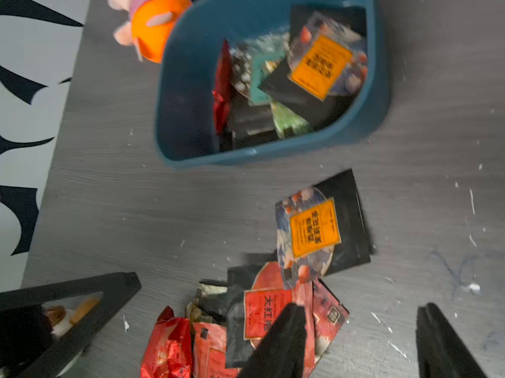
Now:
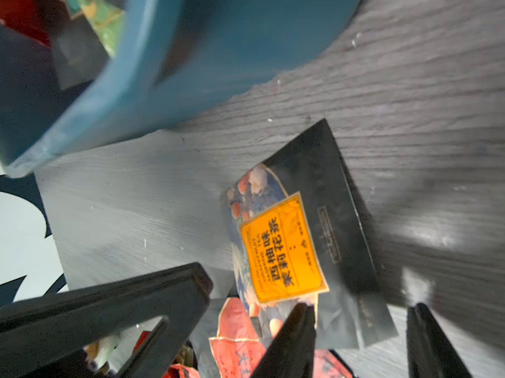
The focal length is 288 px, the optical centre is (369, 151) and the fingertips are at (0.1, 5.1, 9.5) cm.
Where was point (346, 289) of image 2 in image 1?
[353, 240]
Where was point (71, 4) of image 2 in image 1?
[252, 100]
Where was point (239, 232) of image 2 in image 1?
[288, 220]
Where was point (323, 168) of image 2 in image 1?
[346, 188]
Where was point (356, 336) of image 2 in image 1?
[351, 262]
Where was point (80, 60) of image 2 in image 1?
[245, 122]
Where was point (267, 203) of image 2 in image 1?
[313, 204]
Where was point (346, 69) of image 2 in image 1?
[365, 150]
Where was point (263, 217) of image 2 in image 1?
[308, 211]
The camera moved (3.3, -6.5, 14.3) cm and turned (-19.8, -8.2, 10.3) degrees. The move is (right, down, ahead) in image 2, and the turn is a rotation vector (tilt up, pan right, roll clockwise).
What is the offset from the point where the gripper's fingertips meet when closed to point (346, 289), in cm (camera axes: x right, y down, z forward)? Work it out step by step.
Match in image 1: (353, 240)
Lens distortion: small
Corrected for the turn = (353, 240) rotated by (19.8, 8.2, -10.3) degrees = (401, 136)
Disparity in y = 136 - 289 = -153 px
Pixels from centre = 136 - 151 = -15 px
Depth = (focal length * move down - pixels from centre * move ahead) / disparity = (288 * (-6.5) - (-15) * 14.3) / (-153) = (-1872 - (-214.5)) / (-153) = -1657.5 / (-153) = 10.8 cm
Right of the camera ≈ -0.9 cm
Down from the camera ≈ 4.8 cm
Offset = (right, down, depth) - fingertips = (-0.9, 4.8, 10.8) - (0.1, 5.1, 9.5) = (-1.0, -0.3, 1.3) cm
Between the fingers? maybe
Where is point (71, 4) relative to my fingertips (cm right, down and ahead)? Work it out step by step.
Match in image 1: (252, 100)
Lens distortion: small
Corrected for the turn = (252, 100) rotated by (19.8, 8.2, -10.3) degrees = (270, 13)
Disparity in x = 270 - 71 = 199 px
Pixels from centre = 270 - 369 = -99 px
Depth = (focal length * move right - pixels from centre * move ahead) / disparity = (288 * 3.3 - (-99) * 14.3) / 199 = (950.4 - (-1415.7)) / 199 = 2366.1 / 199 = 11.9 cm
Right of the camera ≈ -12.4 cm
Down from the camera ≈ -5.7 cm
Offset = (right, down, depth) - fingertips = (-12.4, -5.7, 11.9) - (0.1, 5.1, 9.5) = (-12.5, -10.8, 2.4) cm
Between the fingers? no
